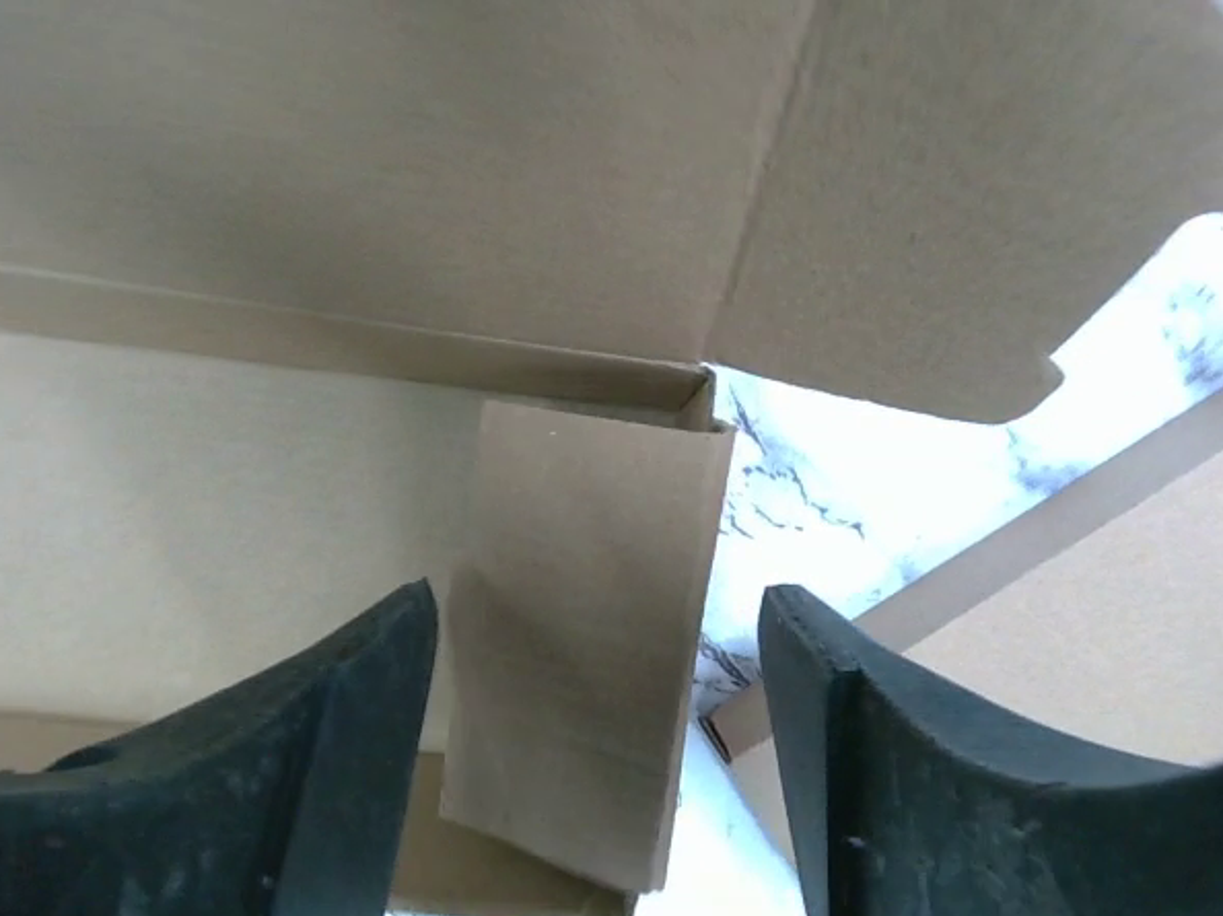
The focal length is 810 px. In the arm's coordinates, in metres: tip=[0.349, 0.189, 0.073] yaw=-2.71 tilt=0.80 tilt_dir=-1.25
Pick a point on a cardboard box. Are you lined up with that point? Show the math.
Cardboard box: at (554, 204)
Spot straight below the gripper: (596, 597)
Offset right in the image ≈ -0.008 m
Offset up in the image ≈ 0.061 m
Image right, in the arm's axes = (cos(yaw), sin(yaw)) = (cos(-2.71), sin(-2.71)) = (-0.908, -0.418)
Image up, in the arm's axes = (-sin(yaw), cos(yaw)) = (0.418, -0.908)
Move = offset right × image right + offset up × image up = -0.008 × (-0.908, -0.418) + 0.061 × (0.418, -0.908) = (0.033, -0.052) m
New position = tip + move = (0.349, 0.189) + (0.033, -0.052) = (0.382, 0.137) m
Length of the move = √(0.033² + (-0.052)²) = 0.062 m
Lined up (within 0.02 m)? 0.062 ≥ 0.02, so no
